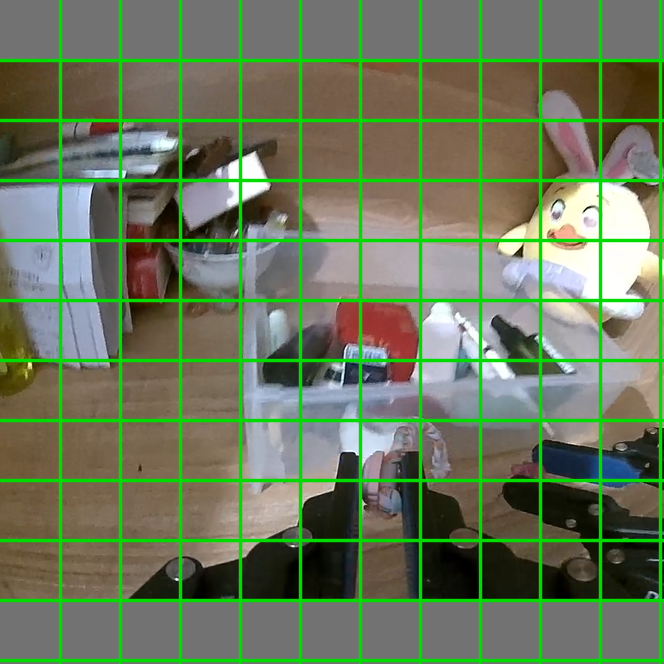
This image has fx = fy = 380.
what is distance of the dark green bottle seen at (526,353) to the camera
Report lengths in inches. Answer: 10.6 inches.
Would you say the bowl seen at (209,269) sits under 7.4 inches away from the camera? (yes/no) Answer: No.
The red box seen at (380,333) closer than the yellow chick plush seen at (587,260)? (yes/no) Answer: Yes.
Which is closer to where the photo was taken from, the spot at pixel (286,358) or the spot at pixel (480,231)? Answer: The spot at pixel (286,358).
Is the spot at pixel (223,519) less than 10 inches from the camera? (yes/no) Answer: Yes.
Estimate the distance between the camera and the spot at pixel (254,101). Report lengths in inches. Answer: 11.8 inches.
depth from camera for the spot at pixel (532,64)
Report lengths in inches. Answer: 12.0 inches.
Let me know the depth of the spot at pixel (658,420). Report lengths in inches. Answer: 10.8 inches.
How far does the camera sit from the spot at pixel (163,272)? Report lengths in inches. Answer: 11.5 inches.
